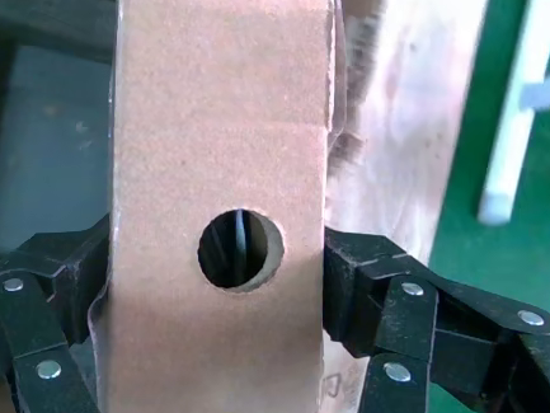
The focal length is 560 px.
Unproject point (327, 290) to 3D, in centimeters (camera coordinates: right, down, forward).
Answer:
(1.2, 2.0, 13.7)

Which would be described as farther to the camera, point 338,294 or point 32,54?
point 32,54

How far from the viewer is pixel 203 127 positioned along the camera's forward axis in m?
0.13

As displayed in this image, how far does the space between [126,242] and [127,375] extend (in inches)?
1.22

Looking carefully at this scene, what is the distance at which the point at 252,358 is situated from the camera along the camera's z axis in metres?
0.13

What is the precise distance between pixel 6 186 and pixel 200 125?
1.425 feet

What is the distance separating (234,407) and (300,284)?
33 millimetres

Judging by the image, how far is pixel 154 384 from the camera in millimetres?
127

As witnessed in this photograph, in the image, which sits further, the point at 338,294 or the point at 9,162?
the point at 9,162

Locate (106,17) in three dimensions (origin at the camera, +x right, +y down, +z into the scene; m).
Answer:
(-0.115, -0.130, 0.363)

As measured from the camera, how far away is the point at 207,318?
0.13m

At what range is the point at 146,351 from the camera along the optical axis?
126mm

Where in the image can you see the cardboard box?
[225, 74]

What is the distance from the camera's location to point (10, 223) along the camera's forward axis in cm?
49.6

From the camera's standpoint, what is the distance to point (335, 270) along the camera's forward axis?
13.3 centimetres

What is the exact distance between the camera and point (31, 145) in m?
0.49

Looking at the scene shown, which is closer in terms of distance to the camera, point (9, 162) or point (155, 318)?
point (155, 318)
